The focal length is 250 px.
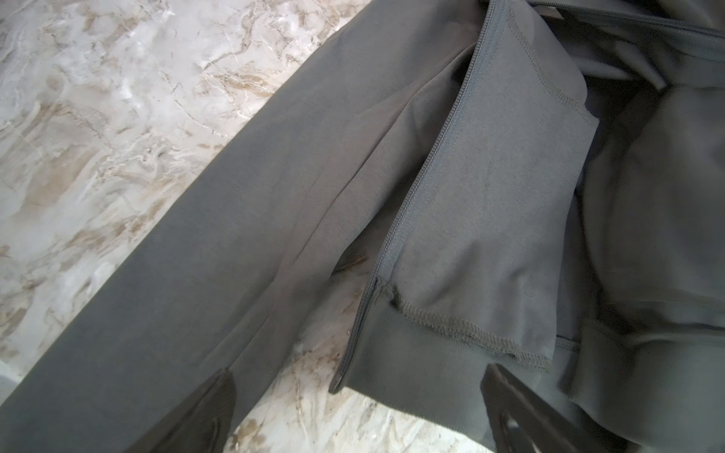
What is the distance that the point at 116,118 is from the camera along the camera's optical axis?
216 millimetres

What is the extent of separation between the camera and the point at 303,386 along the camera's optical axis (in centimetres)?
16.9

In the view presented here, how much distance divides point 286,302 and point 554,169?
207 mm

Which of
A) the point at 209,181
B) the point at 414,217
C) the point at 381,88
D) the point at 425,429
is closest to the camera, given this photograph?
the point at 414,217

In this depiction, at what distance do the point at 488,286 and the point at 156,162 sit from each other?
264mm

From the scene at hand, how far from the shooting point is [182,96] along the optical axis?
23.1 centimetres

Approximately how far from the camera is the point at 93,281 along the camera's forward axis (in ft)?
0.572

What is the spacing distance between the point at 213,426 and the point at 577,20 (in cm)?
35.0

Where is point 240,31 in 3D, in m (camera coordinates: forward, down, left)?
(0.265, -0.203, 0.123)

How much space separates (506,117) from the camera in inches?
6.58

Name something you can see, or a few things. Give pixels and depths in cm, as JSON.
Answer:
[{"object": "jacket", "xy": [275, 196], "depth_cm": 20.4}]

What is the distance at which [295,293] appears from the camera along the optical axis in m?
0.176

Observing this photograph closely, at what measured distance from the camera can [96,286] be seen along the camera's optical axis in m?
0.174

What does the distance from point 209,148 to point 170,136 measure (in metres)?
0.035

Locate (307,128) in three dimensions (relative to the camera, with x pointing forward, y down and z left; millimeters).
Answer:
(219, -89, 44)

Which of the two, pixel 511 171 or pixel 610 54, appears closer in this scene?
pixel 511 171

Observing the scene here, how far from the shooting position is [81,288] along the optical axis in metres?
0.172

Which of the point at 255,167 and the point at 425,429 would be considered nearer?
the point at 425,429
